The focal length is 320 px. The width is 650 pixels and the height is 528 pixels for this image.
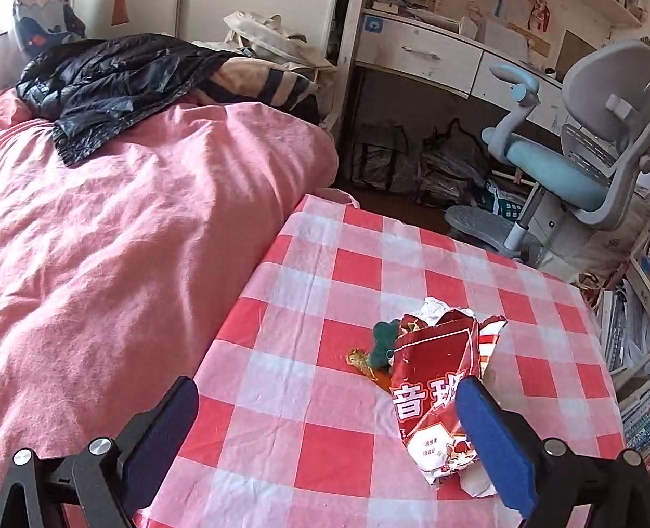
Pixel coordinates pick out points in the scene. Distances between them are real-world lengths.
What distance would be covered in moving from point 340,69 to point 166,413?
1.069m

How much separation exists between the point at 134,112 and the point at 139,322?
0.409 meters

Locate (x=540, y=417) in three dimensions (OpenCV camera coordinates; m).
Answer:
(0.230, 0.157, 0.254)

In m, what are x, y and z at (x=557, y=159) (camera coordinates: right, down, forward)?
(0.564, -0.269, 0.601)

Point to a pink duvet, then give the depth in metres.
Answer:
(109, 243), 0.264 metres

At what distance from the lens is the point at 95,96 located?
1.616 feet

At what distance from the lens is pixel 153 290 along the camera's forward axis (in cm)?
25.4

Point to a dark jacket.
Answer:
[119, 77]

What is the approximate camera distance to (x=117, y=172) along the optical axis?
354 millimetres

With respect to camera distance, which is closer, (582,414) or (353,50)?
(582,414)

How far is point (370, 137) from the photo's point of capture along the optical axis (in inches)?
55.30

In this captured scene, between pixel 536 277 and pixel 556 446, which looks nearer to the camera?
pixel 556 446

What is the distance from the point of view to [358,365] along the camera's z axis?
0.267 meters

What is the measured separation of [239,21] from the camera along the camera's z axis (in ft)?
2.363

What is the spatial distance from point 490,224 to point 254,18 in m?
1.035

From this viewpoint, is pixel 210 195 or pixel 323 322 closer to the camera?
pixel 323 322

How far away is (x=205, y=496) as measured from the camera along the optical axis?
0.546ft

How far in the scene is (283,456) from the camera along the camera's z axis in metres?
0.204

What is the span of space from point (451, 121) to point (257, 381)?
63.36 inches
